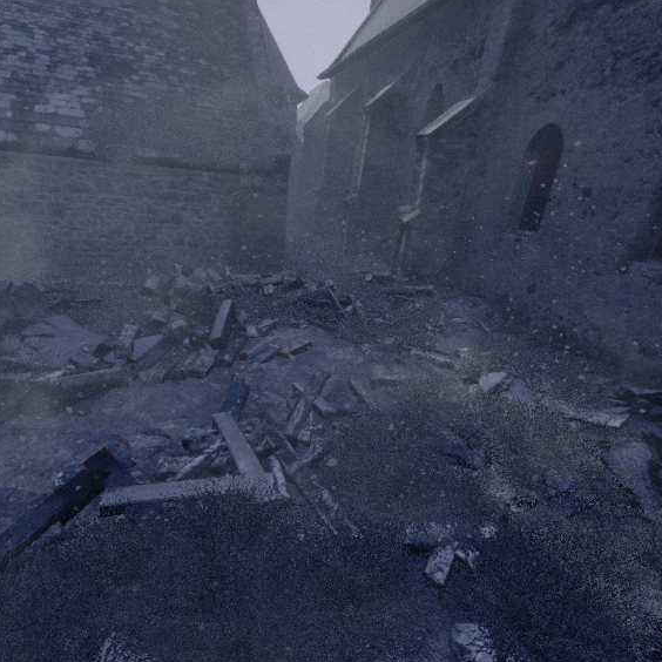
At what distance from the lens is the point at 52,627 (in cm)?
227

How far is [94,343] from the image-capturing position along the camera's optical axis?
17.3ft

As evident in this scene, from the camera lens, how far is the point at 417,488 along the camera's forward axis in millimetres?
3437

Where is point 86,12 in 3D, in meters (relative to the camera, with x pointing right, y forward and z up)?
(-6.48, 10.34, 8.43)

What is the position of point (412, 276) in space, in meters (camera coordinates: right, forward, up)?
(2.10, 9.68, 1.38)

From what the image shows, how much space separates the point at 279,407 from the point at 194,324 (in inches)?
118

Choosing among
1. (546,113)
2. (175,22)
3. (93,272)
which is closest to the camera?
(546,113)

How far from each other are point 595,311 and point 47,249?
12.0 meters

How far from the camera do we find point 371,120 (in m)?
12.0

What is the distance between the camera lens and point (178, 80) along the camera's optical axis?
33.7 ft

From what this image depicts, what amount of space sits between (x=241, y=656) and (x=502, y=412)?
4020 mm

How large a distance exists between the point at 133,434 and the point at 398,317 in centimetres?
539

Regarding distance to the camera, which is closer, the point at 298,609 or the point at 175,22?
the point at 298,609

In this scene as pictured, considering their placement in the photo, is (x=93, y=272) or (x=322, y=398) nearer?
(x=322, y=398)

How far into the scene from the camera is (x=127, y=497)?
122 inches

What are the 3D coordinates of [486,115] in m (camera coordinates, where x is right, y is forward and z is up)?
(3.47, 8.54, 4.78)

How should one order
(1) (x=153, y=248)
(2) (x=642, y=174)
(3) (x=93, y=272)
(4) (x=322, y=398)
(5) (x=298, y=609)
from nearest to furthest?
(5) (x=298, y=609), (4) (x=322, y=398), (2) (x=642, y=174), (3) (x=93, y=272), (1) (x=153, y=248)

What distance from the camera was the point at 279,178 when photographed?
32.2ft

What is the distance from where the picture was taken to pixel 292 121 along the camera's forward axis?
2512 centimetres

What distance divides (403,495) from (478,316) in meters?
6.28

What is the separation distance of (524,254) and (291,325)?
16.8 feet

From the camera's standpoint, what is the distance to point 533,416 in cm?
486

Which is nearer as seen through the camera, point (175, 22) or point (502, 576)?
point (502, 576)
